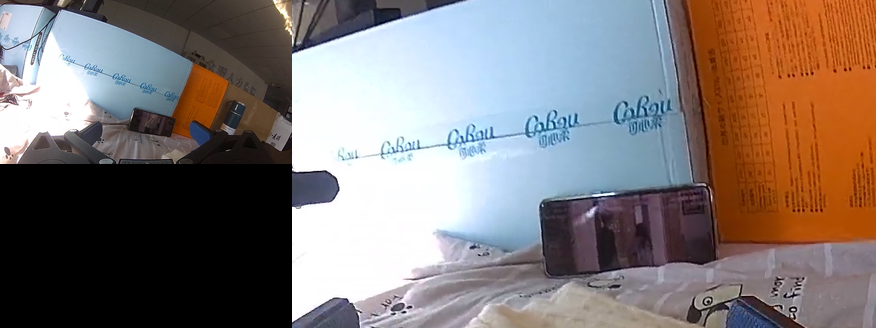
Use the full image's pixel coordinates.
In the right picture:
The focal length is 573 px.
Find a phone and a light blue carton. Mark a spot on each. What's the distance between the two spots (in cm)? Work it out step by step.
Phone: at (630, 229), depth: about 50.9 cm
Light blue carton: at (481, 70), depth: about 55.2 cm
Offset across the image: about 20.5 cm
Depth offset = 55.2 - 50.9 = 4.3 cm
Distance = sqrt(offset across the image^2 + depth offset^2) = sqrt(20.5^2 + 4.3^2) = 20.9 cm
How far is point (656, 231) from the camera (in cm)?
50.0
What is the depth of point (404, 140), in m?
0.598
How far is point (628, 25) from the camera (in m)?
0.495
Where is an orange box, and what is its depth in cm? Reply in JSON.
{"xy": [795, 85], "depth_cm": 46.8}
